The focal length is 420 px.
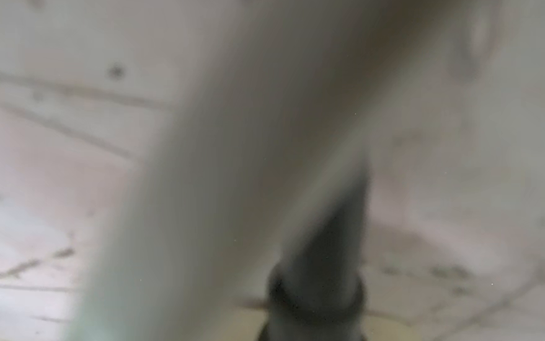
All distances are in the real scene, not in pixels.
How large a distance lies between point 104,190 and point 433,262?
0.049 m

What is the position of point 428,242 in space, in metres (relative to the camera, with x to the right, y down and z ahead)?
(0.022, 0.010, 0.058)

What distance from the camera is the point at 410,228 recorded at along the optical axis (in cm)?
5.7

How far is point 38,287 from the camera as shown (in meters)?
0.089

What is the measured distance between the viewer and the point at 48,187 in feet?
0.193

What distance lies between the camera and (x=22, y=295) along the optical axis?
3.69 inches

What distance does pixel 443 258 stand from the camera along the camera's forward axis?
60mm

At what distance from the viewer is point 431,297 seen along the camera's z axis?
7.0cm

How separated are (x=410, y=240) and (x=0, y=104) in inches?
2.15

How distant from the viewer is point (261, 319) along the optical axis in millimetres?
74

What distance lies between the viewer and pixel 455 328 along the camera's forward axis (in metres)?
0.076

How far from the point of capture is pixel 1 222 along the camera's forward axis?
0.067 m

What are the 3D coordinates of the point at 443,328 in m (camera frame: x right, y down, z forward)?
(0.032, 0.028, 0.077)

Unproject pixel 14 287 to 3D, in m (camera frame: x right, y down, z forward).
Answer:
(-0.056, 0.024, 0.090)
